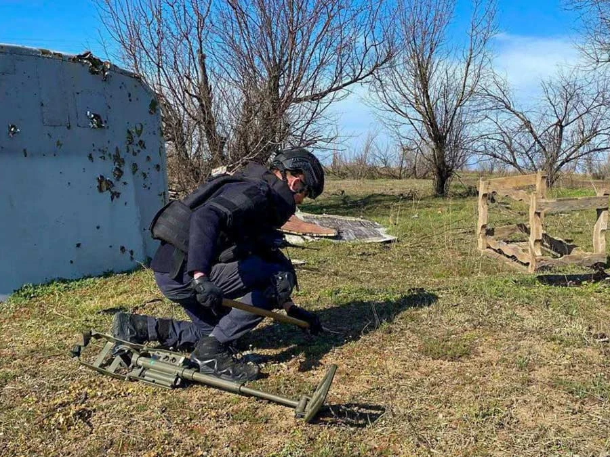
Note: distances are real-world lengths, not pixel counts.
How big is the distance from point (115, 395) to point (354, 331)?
6.09 ft

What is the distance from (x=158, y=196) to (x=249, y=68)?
5.75 m

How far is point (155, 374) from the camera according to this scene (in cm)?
355

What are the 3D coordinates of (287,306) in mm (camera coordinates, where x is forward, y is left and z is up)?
(4144, 123, -556)

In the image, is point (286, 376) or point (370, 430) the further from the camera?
point (286, 376)

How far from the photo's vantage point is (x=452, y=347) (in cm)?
411

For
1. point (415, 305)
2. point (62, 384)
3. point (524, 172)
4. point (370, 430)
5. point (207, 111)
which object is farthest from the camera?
point (524, 172)

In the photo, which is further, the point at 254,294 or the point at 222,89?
the point at 222,89

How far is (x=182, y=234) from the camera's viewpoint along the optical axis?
3623 mm

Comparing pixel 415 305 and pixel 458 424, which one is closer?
pixel 458 424

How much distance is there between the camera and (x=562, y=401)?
3.26 metres

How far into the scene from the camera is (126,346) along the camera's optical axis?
12.3ft

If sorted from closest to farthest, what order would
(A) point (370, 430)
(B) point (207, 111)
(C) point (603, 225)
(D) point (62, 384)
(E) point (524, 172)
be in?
(A) point (370, 430) < (D) point (62, 384) < (C) point (603, 225) < (B) point (207, 111) < (E) point (524, 172)

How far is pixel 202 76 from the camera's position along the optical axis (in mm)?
11659

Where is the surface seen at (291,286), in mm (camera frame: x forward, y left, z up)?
(3771, 86, -378)

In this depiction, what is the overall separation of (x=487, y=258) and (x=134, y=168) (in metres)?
5.03

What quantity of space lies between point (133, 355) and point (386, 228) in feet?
25.2

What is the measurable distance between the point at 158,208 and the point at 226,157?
4.50 meters

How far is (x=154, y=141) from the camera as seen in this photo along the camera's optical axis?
7429 millimetres

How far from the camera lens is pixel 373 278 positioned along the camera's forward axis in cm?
683

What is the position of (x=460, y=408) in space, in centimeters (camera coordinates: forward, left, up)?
(318, -85, -99)

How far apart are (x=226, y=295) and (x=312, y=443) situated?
1215 millimetres

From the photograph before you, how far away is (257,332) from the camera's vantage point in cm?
455
